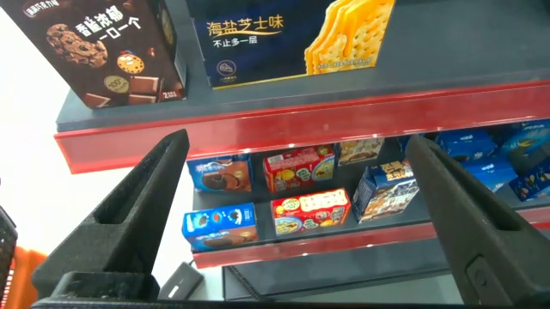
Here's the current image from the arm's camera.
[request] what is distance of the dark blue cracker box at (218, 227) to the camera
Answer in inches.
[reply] 19.1 inches.
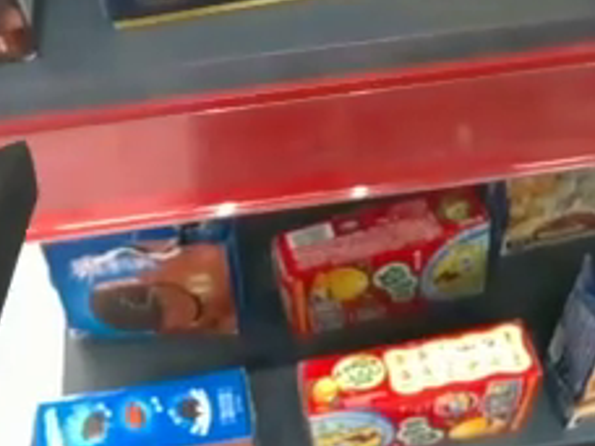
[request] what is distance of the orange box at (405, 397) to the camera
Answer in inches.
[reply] 19.9 inches.
